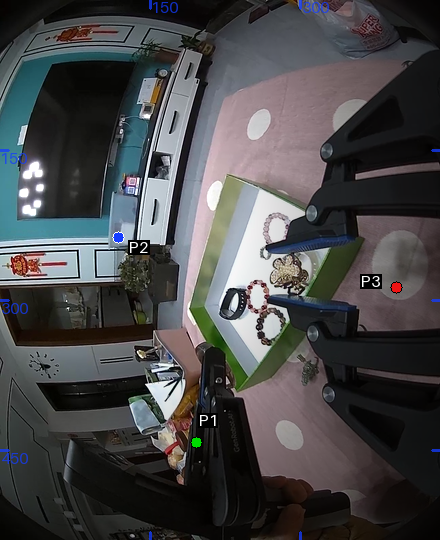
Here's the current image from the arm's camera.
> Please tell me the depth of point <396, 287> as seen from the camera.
I'd say 16.1 centimetres.
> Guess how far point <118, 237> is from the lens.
Around 164.8 centimetres.
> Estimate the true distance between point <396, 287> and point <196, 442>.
24.3 centimetres
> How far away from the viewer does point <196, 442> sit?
It's roughly 12.7 centimetres from the lens.
